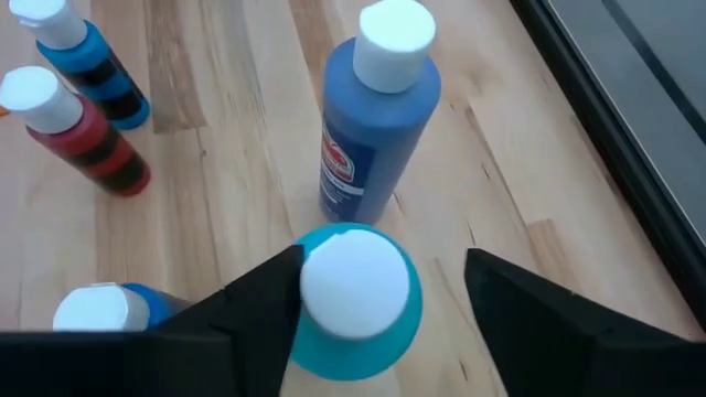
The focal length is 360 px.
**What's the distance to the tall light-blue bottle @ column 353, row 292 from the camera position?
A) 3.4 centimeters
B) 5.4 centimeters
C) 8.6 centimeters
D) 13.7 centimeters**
C

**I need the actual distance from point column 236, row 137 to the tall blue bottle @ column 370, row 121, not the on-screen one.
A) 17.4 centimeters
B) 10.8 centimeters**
A

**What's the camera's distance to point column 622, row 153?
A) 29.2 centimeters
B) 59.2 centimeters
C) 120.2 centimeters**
A

